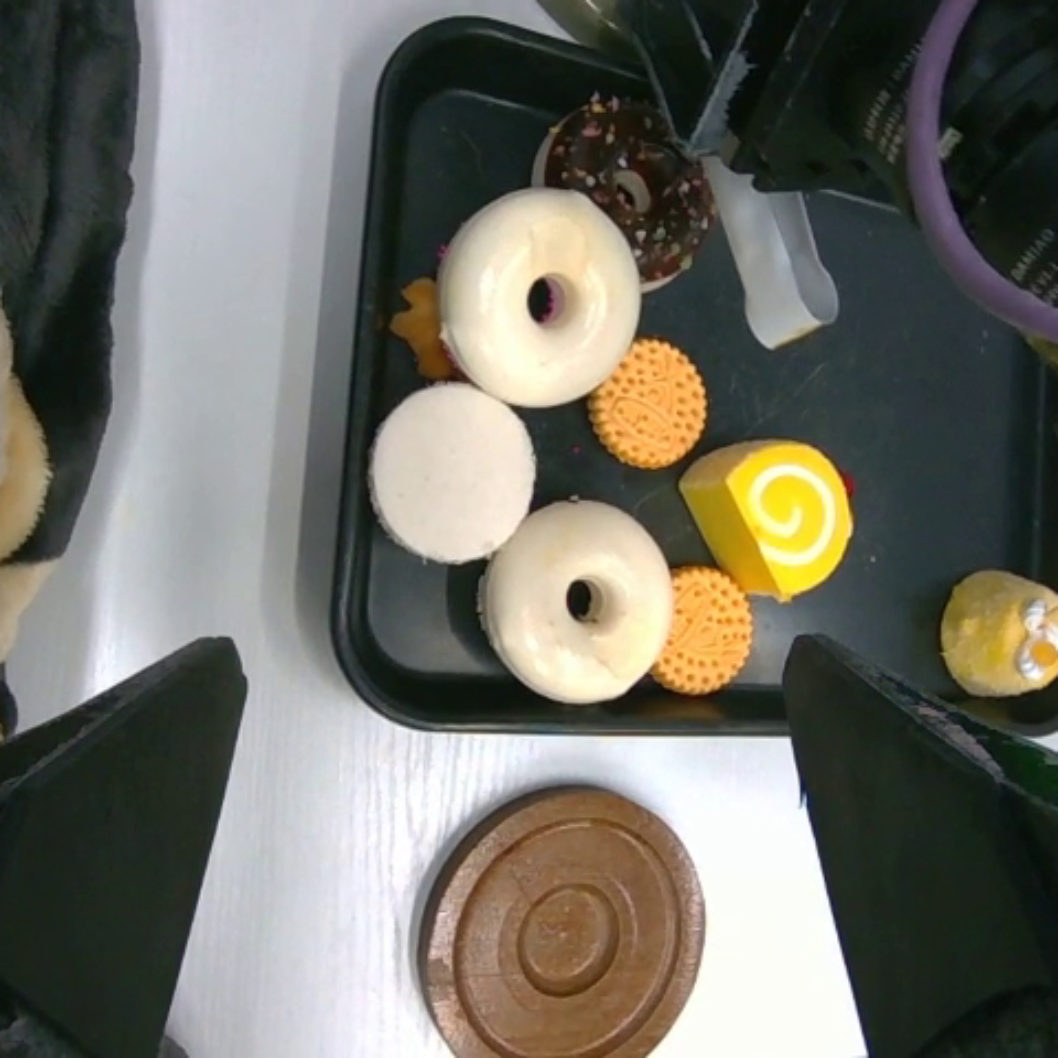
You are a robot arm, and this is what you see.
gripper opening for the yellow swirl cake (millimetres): 57
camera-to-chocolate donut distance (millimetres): 346
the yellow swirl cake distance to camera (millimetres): 346
